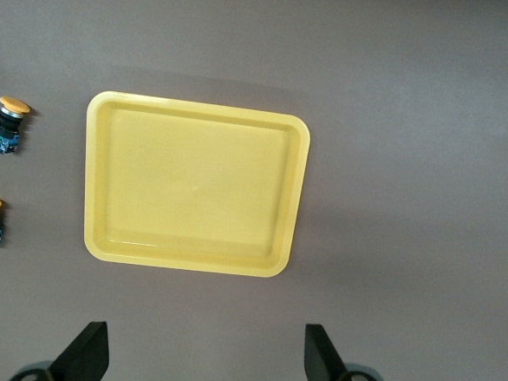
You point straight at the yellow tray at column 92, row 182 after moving 20.3 cm to the left and 6.0 cm up.
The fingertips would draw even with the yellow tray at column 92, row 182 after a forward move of 36.4 cm.
